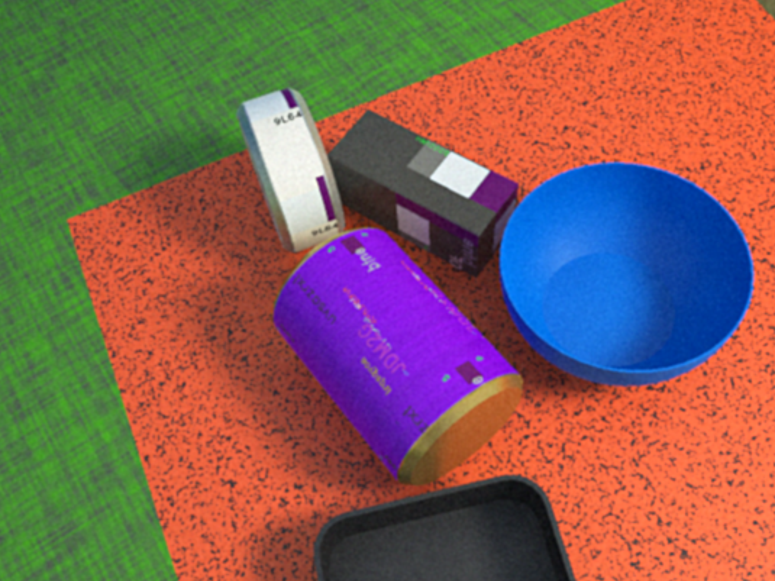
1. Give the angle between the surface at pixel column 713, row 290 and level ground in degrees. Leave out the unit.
56
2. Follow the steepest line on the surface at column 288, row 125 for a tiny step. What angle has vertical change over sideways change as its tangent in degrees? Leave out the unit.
8
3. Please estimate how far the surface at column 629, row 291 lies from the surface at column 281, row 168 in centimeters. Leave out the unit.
20
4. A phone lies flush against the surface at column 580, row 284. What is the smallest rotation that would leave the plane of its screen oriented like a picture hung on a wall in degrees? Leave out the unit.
90
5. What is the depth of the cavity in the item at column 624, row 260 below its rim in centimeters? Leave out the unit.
5
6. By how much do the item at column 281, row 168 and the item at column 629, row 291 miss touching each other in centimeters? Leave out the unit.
8
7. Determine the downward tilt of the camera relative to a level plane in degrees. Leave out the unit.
60
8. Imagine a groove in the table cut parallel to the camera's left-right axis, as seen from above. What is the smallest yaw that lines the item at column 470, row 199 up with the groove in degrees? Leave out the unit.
35
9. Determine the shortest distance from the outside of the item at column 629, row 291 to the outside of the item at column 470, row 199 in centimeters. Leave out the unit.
1
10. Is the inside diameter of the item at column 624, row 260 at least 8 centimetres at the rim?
Yes
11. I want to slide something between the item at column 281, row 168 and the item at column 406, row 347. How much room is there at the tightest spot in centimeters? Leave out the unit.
2
